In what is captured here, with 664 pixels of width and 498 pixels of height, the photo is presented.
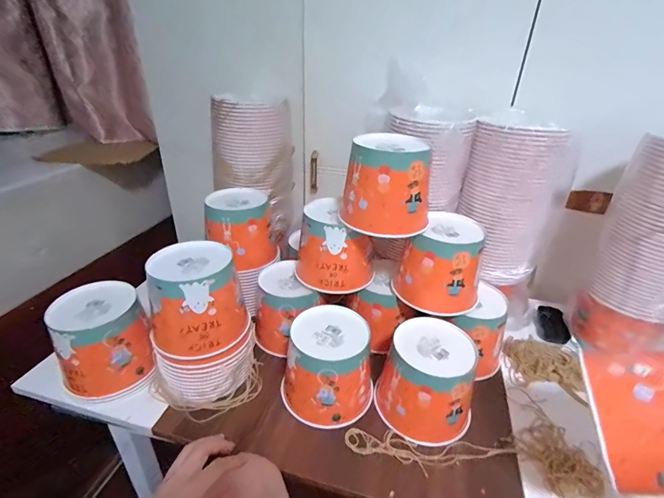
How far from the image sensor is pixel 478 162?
674 millimetres

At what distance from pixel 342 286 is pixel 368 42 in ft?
2.06

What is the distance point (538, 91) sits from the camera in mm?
834

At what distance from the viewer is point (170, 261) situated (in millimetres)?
562

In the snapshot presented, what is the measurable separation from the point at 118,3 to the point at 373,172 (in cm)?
113.6

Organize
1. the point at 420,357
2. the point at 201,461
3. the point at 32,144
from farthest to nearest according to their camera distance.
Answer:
the point at 32,144
the point at 420,357
the point at 201,461

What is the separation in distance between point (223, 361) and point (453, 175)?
0.53 metres

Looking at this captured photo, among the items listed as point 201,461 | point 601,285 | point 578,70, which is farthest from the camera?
point 578,70

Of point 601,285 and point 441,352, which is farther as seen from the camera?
point 601,285

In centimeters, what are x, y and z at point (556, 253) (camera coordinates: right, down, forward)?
(56.7, 1.0, 90.6)

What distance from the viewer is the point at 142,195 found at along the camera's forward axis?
1146 millimetres

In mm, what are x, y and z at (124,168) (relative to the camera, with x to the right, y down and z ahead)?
(-591, -231, 1025)

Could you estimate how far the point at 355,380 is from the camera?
561 mm

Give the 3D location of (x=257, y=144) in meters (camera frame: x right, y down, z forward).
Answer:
(-0.164, -0.231, 0.793)

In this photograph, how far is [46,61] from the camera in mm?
1215

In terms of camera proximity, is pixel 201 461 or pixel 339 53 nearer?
pixel 201 461

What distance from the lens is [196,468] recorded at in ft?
1.24

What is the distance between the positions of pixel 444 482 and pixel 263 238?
0.53 metres

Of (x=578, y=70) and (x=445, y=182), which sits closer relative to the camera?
(x=445, y=182)

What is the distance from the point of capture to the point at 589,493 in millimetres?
501

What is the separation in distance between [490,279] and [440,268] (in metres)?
0.17

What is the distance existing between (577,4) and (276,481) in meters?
1.03

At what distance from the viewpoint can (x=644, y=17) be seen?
0.72 metres
